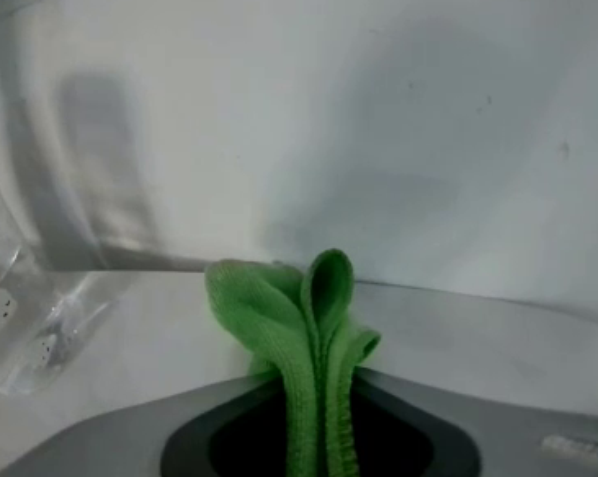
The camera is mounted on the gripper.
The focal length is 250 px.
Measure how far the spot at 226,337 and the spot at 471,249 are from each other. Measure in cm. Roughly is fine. Around 16 cm.
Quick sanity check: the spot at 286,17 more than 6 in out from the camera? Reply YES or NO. NO.
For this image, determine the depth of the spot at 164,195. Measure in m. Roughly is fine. It's roughly 0.15 m from the lens.
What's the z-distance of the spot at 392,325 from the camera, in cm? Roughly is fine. I'd estimate 14 cm.
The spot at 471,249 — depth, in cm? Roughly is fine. 14 cm from the camera.
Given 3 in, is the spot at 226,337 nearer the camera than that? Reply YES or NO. NO.
